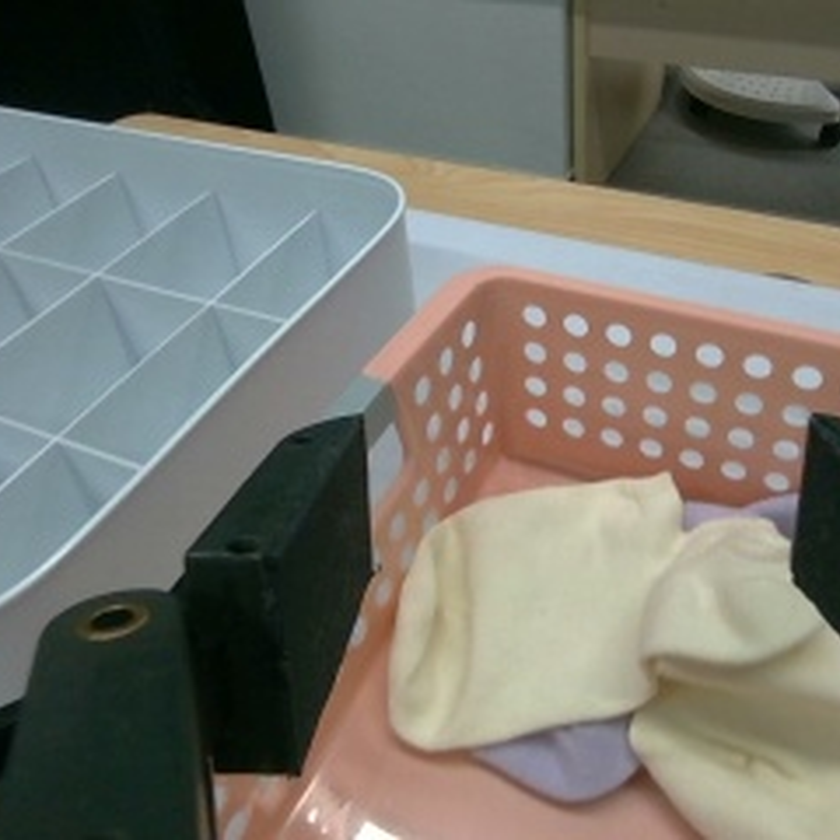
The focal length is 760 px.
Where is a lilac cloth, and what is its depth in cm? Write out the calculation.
Pixel: (568, 761)
Edges: (512, 779), (631, 749)
Apparent size = √((631 − 512)² + (779 − 749)²) = 123 px
Actual size ≈ 3.4 cm
Distance from the camera = focal length × actual size ÷ apparent size = 760 × 3.4 ÷ 123 = 21.0 cm
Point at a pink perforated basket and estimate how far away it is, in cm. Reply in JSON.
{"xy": [565, 379], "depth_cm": 27.0}
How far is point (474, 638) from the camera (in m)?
0.232
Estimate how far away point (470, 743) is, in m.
0.214
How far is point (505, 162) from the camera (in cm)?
157.5
